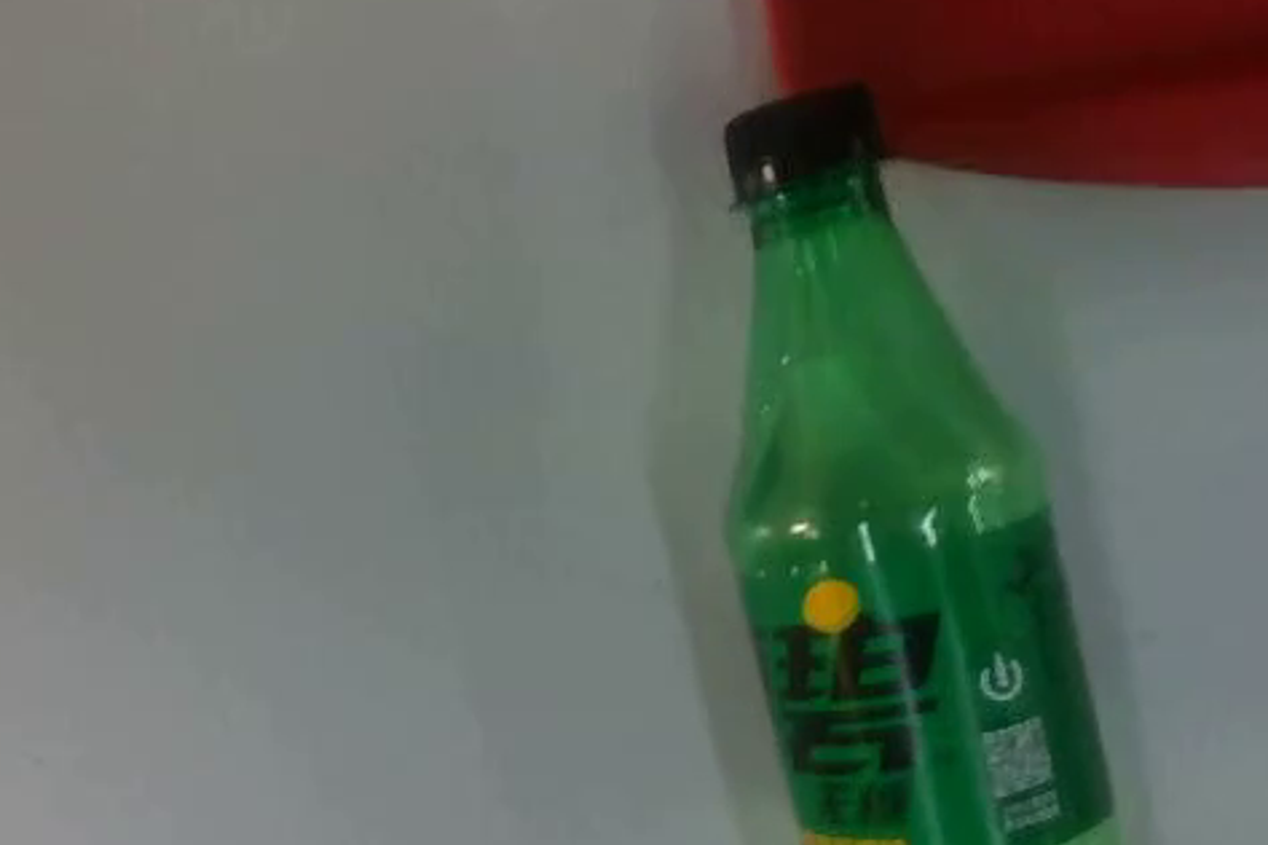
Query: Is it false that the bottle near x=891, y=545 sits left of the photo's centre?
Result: Yes.
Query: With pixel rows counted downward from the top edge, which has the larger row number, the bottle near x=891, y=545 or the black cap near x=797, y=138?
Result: The bottle.
